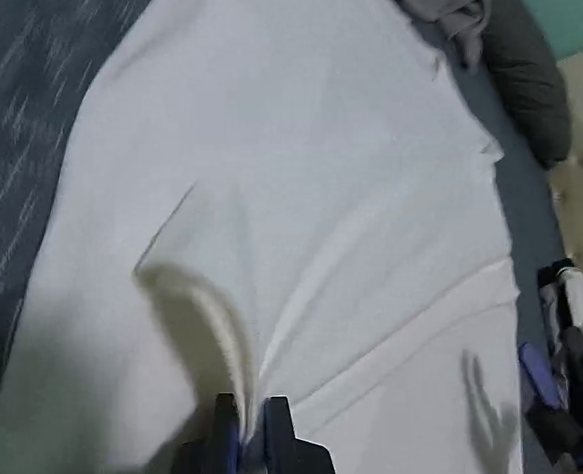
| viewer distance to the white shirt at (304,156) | 7.3 inches. |
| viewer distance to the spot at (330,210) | 7.5 inches. |
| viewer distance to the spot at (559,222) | 41.7 inches. |
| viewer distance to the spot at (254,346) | 5.0 inches. |
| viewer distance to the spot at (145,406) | 4.0 inches. |
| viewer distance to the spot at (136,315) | 4.2 inches. |
